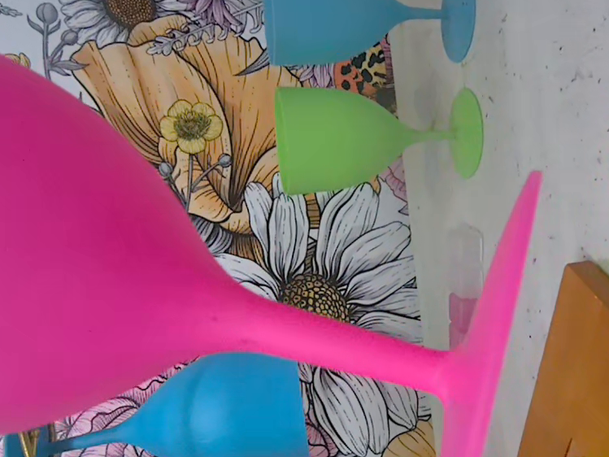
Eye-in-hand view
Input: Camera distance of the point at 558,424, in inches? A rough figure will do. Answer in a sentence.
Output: The estimated depth of the point at 558,424 from the camera is 13 in.
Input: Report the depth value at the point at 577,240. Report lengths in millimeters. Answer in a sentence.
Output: From the lens, the point at 577,240 is about 326 mm away.
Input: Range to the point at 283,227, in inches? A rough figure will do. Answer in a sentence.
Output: From the lens, the point at 283,227 is about 28 in away.
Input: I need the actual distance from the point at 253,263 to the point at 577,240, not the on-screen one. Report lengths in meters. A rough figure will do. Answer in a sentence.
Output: The actual distance between the point at 253,263 and the point at 577,240 is close to 0.43 m.
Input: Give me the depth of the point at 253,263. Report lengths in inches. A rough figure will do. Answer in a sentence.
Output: From the viewpoint of this photo, the point at 253,263 is 27 in away.
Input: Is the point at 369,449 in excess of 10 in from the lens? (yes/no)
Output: Yes
